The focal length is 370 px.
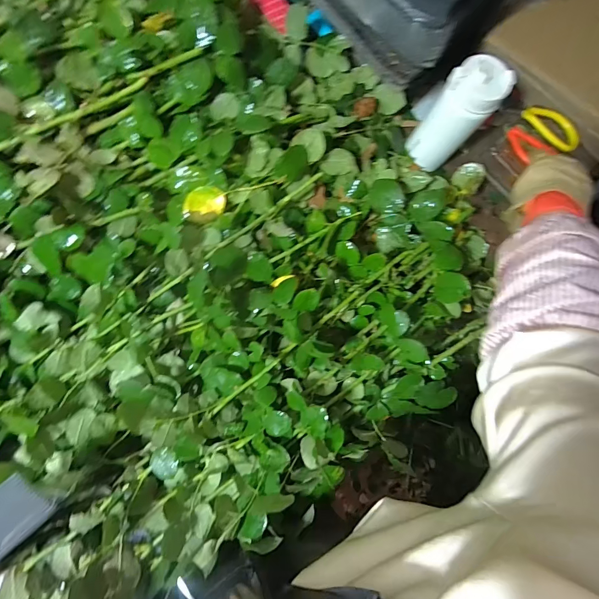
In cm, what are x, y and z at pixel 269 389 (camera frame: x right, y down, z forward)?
(-3.7, 11.3, 46.1)

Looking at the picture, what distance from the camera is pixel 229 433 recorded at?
1.521 ft

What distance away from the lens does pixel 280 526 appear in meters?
0.497

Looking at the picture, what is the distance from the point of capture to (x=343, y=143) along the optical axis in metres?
0.598

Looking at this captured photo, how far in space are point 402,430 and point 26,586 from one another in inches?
47.73

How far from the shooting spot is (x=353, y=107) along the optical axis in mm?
579

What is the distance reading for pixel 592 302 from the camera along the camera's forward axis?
1.032ft

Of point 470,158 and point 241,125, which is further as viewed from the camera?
point 470,158

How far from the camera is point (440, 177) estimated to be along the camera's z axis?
2.075ft

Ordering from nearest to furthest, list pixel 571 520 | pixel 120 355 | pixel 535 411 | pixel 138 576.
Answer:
1. pixel 571 520
2. pixel 535 411
3. pixel 138 576
4. pixel 120 355

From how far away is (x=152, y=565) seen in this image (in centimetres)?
43.2

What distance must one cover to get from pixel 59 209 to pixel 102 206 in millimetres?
47

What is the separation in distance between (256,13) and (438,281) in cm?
51.3

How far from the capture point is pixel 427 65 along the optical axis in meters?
0.499

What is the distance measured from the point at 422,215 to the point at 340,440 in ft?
1.106

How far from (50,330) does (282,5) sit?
0.588 m

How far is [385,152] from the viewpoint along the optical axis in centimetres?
59.7

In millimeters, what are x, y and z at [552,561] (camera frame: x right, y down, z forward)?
(119, 123, 172)

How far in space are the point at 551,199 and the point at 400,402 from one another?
12.39 inches

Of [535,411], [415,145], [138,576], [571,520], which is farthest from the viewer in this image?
[415,145]

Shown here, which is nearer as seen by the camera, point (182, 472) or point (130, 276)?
point (182, 472)

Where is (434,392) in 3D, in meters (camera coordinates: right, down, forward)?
(0.188, 0.130, 0.510)

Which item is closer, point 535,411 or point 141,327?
point 535,411
